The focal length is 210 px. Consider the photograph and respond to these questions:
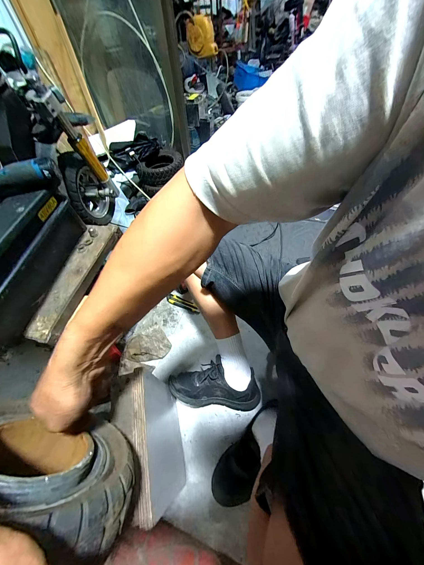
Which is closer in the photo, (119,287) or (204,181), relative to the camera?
(204,181)

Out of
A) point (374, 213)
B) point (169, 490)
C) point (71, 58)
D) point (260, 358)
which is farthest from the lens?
point (71, 58)

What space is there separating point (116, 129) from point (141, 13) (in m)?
0.760

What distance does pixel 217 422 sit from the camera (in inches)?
24.81

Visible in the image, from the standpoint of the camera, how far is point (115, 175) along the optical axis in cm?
110.7

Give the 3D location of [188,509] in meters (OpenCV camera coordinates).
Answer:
(-0.060, 0.574, 0.521)

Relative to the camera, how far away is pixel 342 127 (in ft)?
0.433

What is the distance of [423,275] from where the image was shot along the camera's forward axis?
0.518 ft

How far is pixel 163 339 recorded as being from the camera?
0.782m

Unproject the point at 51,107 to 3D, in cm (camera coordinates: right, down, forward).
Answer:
(-37.2, -40.6, 47.6)

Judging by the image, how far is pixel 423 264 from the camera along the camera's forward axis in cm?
15.4

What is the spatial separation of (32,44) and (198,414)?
69.65 inches

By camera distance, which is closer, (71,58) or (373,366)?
(373,366)

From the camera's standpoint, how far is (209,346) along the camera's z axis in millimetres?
754

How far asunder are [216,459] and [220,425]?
80mm

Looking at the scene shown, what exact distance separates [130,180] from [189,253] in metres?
1.118

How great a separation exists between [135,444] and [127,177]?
3.907 feet

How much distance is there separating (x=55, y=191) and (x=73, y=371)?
47.6 cm

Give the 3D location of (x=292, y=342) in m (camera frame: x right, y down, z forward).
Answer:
(0.146, 0.108, 0.374)

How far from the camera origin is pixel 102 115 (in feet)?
4.300

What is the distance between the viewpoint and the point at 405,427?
0.194 m

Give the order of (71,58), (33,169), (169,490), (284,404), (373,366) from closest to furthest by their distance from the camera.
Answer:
(373,366)
(284,404)
(33,169)
(169,490)
(71,58)

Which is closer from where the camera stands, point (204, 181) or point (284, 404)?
point (204, 181)
